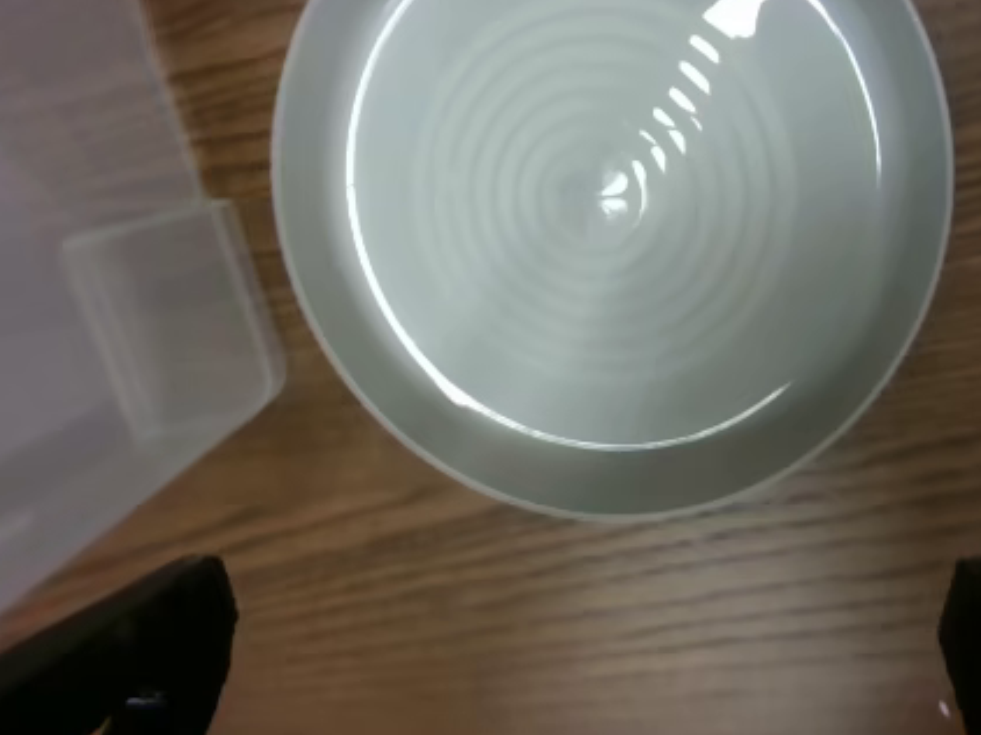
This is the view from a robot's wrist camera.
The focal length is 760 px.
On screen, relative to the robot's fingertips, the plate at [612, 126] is higher.
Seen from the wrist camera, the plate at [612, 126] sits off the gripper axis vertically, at 1.3 in up.
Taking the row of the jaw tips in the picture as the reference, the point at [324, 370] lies above it.
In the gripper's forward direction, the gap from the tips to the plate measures 5.6 in.
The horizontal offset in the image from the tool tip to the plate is 0.4 in right.
